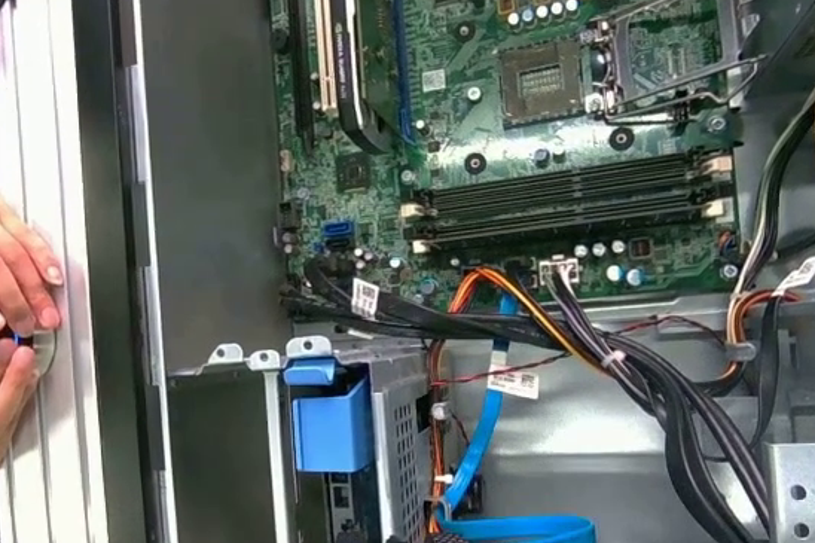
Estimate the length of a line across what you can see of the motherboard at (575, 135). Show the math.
True span ≈ 24.9 cm
Opposite edges: (280, 139), (736, 134)
Span in the image = √((736 − 280)² + (139 − 134)²) = 456 px
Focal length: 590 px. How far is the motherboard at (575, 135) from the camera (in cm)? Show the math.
Depth = focal length × true span ÷ span in the image = 590 × 24.9 ÷ 456 = 32.2 cm
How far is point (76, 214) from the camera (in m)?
0.453
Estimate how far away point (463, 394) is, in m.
0.349
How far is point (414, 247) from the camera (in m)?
0.318
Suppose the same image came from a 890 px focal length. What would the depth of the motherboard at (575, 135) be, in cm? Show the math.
Depth = focal length × true span ÷ span in the image = 890 × 24.9 ÷ 456 = 48.6 cm
